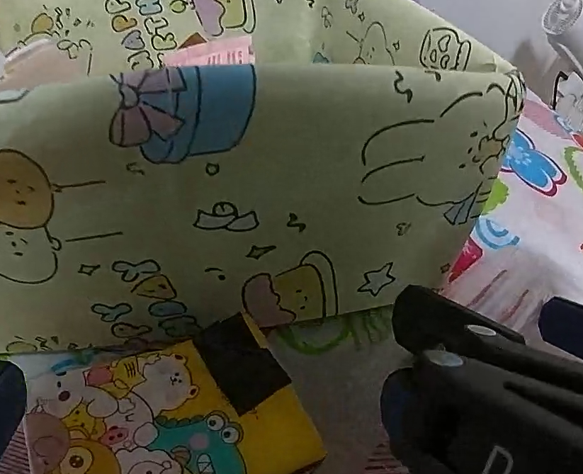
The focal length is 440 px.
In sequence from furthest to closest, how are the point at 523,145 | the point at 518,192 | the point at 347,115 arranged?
the point at 523,145 > the point at 518,192 > the point at 347,115

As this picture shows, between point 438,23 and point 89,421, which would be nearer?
point 89,421

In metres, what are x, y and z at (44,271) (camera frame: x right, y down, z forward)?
(-0.061, 0.009, 0.097)

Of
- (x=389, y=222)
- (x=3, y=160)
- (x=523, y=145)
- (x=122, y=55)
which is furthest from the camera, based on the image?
(x=523, y=145)

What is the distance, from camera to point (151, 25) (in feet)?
0.625

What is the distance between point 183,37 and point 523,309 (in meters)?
0.207

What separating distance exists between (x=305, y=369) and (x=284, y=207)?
6.5 cm

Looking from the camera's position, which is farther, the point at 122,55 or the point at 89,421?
the point at 122,55

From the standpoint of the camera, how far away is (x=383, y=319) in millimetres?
162

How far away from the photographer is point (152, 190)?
3.54 inches

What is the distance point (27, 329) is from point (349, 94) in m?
0.111

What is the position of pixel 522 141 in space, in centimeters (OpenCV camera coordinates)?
(17.4, -6.9, 28.6)

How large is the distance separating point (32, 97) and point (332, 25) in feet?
0.556

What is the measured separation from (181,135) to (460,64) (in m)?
0.093

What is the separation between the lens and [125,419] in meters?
0.099

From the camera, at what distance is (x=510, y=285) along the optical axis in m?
0.184

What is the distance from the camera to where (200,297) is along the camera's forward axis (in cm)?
12.3

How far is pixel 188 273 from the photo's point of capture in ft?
0.372

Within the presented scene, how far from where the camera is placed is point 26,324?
110 millimetres

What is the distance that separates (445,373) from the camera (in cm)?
6.7

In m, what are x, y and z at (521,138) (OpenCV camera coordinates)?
(0.176, -0.071, 0.289)

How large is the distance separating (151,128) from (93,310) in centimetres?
6.3

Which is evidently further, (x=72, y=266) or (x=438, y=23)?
(x=438, y=23)
